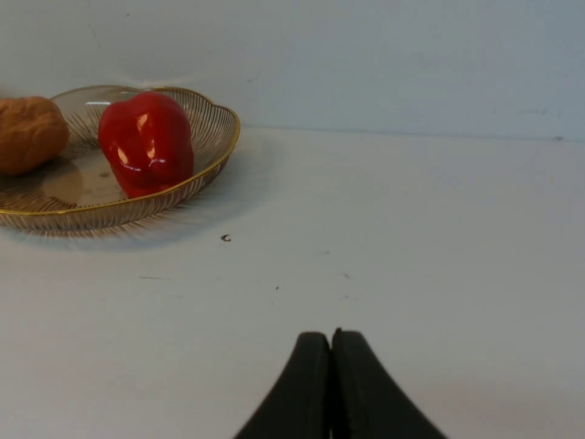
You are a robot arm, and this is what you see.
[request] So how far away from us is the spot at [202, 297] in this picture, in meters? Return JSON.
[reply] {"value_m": 0.363}
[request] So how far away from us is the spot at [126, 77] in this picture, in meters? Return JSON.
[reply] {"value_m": 0.583}
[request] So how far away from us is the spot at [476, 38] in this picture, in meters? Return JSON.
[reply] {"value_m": 0.487}
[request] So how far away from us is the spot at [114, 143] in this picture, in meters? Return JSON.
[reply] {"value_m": 0.436}
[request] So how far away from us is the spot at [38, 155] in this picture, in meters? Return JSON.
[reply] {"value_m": 0.491}
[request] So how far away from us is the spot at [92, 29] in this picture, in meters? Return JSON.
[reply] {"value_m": 0.556}
